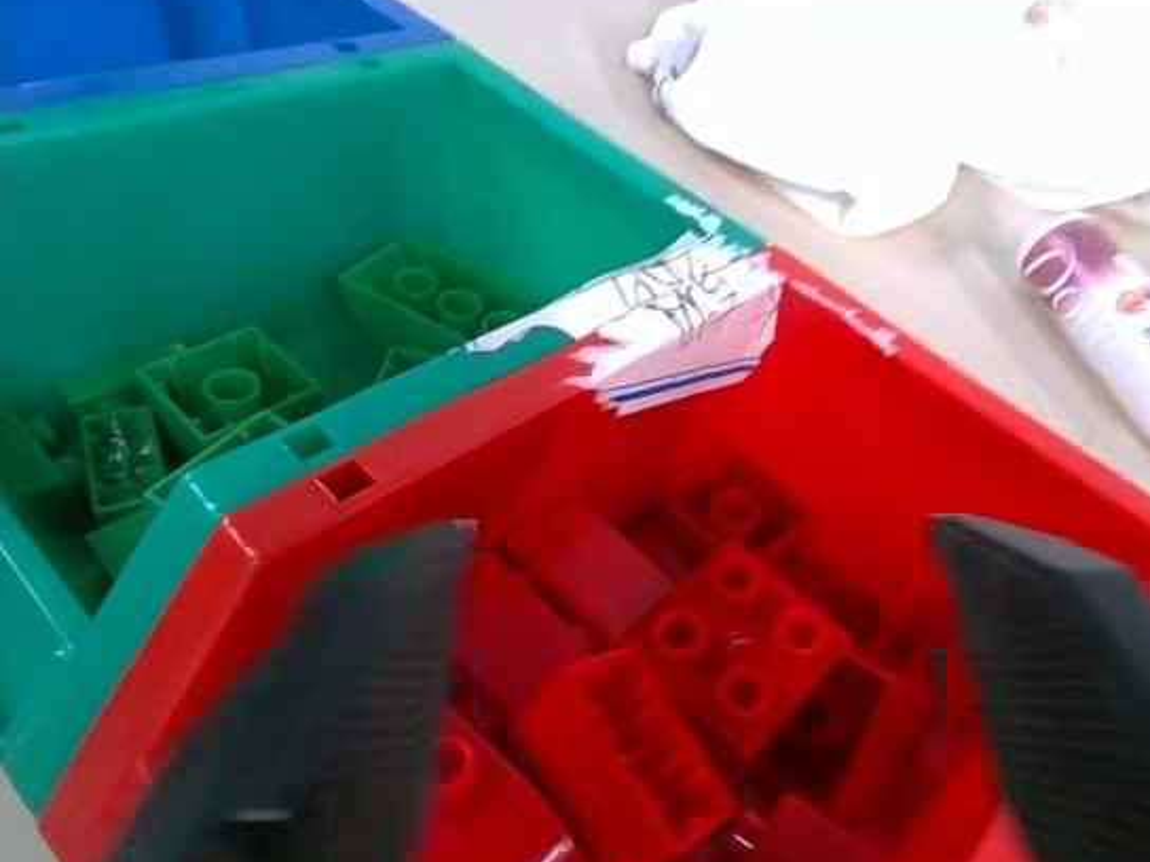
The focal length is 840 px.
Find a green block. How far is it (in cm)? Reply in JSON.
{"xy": [203, 389], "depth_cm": 20.6}
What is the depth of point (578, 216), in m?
0.232
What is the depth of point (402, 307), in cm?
23.5
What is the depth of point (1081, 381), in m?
0.329
